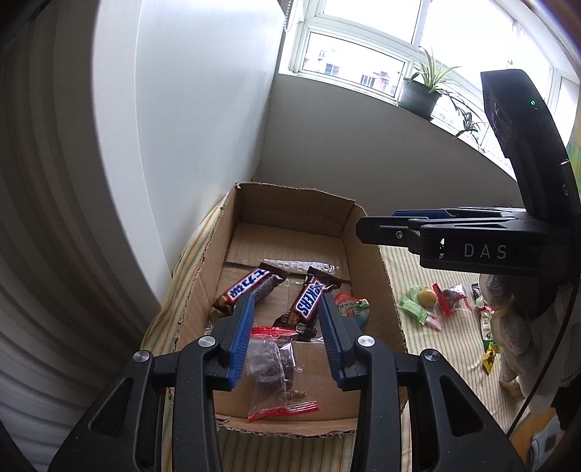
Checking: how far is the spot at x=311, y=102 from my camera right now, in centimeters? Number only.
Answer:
61.7
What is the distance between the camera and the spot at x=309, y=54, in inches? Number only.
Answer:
41.4
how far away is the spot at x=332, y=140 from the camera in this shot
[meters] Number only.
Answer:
0.698
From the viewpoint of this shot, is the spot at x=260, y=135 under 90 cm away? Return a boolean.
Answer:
True
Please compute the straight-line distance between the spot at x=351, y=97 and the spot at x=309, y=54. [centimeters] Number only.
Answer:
83.2
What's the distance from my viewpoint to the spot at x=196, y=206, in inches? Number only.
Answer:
10.2
